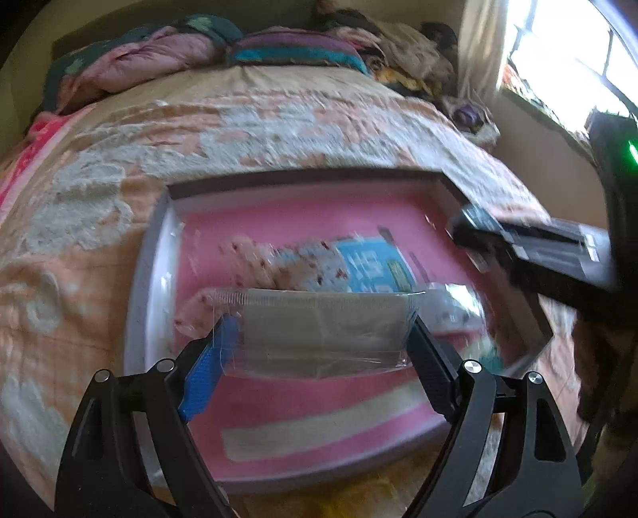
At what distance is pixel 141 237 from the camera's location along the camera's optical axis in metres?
0.188

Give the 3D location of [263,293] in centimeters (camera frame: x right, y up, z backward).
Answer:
(-2.2, -1.5, -9.4)

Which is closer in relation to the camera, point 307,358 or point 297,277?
point 307,358

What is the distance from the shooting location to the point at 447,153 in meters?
0.393

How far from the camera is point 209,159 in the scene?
0.908 feet

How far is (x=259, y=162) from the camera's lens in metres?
0.279

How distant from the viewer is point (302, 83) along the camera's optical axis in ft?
1.927

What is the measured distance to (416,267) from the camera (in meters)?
0.202

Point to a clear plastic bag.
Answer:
(323, 331)

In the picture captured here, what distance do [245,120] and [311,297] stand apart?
1.244 feet

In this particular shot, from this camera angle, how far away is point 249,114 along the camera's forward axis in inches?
14.93

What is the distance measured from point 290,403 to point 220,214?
17.1 centimetres

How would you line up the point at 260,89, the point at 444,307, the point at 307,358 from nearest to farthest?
1. the point at 307,358
2. the point at 444,307
3. the point at 260,89

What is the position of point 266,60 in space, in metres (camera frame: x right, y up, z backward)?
(-0.207, 0.773, -0.743)

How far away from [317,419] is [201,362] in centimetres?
8.8

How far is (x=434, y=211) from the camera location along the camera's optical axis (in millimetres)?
258

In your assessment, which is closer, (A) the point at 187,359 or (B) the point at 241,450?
(A) the point at 187,359
